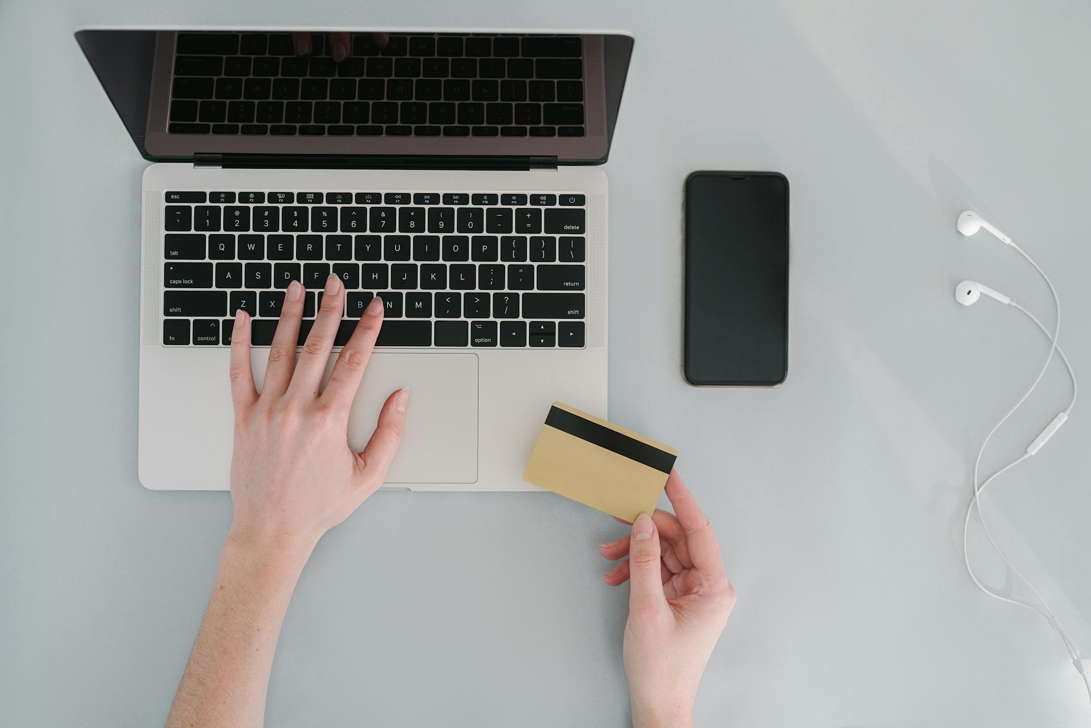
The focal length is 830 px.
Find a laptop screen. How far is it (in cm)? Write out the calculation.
Pixel: (365, 95)
Edge pixels: (107, 91), (617, 99)
Size in the image = sqrt((617 - 107)^2 + (99 - 91)^2) = 510 px
True size: about 31.5 cm
Depth = focal length * true size / size in the image = 830 * 31.5 / 510 = 51.3 cm
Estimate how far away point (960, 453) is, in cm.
56.2
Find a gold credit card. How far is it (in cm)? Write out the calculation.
Pixel: (599, 463)
Edge pixels: (537, 442), (665, 485)
Size in the image = sqrt((665 - 537)^2 + (485 - 442)^2) = 135 px
True size: about 8.5 cm
Depth = focal length * true size / size in the image = 830 * 8.5 / 135 = 52.3 cm
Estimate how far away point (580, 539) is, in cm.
55.5
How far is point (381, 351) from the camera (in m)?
0.532
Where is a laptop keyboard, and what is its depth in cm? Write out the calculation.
Pixel: (379, 257)
Edge pixels: (166, 260), (585, 270)
Size in the image = sqrt((585 - 166)^2 + (270 - 260)^2) = 419 px
True size: about 26.8 cm
Depth = focal length * true size / size in the image = 830 * 26.8 / 419 = 53.1 cm
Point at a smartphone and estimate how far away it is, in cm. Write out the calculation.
Pixel: (736, 278)
Edge pixels: (733, 171), (736, 385)
Size in the image = sqrt((736 - 733)^2 + (385 - 171)^2) = 214 px
True size: about 14.1 cm
Depth = focal length * true size / size in the image = 830 * 14.1 / 214 = 54.7 cm
